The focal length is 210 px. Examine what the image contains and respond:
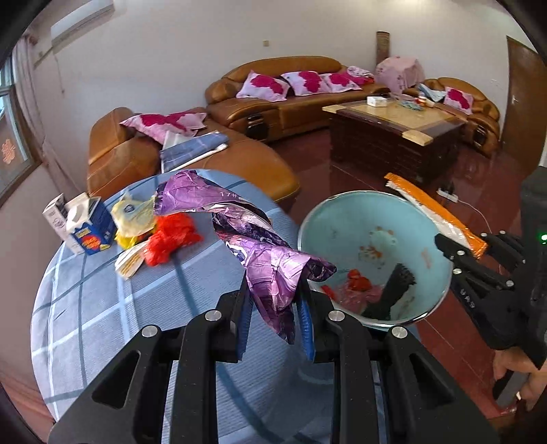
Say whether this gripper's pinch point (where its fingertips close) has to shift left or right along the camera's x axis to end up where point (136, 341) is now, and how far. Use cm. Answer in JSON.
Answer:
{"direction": "left", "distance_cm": 4.9}

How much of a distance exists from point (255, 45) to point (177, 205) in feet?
9.54

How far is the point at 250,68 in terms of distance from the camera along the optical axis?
6.258 feet

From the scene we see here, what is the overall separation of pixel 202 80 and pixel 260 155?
6.086ft

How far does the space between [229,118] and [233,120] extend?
0.131 feet

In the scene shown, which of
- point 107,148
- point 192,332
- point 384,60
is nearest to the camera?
point 192,332

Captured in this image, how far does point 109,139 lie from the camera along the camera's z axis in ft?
3.03

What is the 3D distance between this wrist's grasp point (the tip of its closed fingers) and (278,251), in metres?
0.04

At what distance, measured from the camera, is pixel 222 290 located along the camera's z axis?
21.6cm

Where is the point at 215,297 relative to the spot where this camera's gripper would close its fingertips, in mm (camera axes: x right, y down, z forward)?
(-62, 43, 81)

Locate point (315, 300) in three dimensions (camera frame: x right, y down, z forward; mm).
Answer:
(18, 34, 88)

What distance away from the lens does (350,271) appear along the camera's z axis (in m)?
0.43

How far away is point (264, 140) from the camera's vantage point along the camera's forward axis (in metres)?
1.80

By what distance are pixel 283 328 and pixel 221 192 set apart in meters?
0.09

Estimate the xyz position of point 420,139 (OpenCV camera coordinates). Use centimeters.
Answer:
(74.7, -43.3, 81.9)

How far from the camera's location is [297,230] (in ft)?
0.92

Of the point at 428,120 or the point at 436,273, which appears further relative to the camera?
the point at 428,120

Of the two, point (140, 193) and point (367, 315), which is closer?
point (367, 315)

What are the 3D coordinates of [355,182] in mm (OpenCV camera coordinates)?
(554, -288, 1343)

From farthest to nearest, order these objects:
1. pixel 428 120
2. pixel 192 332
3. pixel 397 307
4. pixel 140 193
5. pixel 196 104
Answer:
1. pixel 196 104
2. pixel 428 120
3. pixel 140 193
4. pixel 397 307
5. pixel 192 332

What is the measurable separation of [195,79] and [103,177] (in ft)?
5.82

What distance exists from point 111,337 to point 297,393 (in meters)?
0.23

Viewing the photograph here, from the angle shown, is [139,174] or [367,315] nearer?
[367,315]

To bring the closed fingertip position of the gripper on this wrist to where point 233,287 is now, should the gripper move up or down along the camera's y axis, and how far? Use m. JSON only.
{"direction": "down", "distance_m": 0.032}

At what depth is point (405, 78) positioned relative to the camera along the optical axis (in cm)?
227.0

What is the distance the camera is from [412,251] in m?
0.30

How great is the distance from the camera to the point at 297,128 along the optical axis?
1.88 metres
